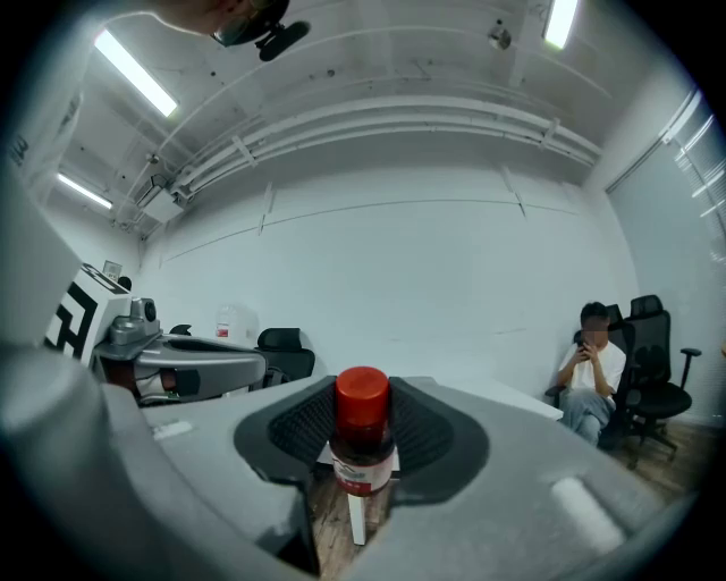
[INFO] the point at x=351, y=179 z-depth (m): 1.50
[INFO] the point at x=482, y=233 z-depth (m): 1.18
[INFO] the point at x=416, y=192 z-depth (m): 1.36
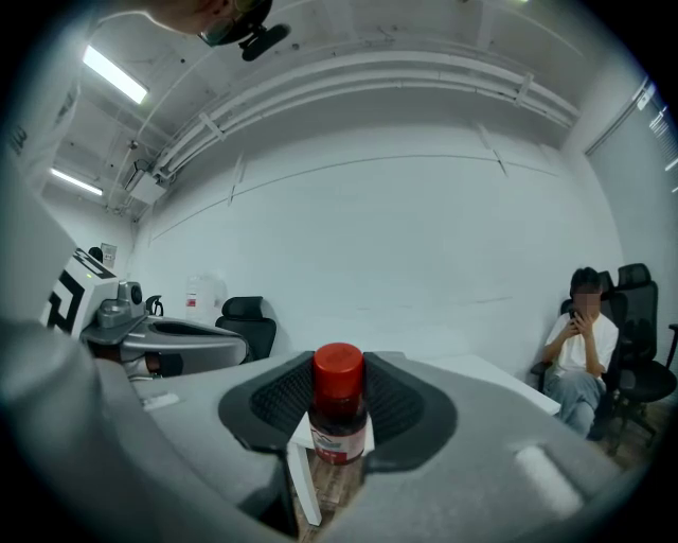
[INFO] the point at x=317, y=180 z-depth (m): 1.15
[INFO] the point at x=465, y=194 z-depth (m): 0.89
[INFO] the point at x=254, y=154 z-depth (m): 1.44
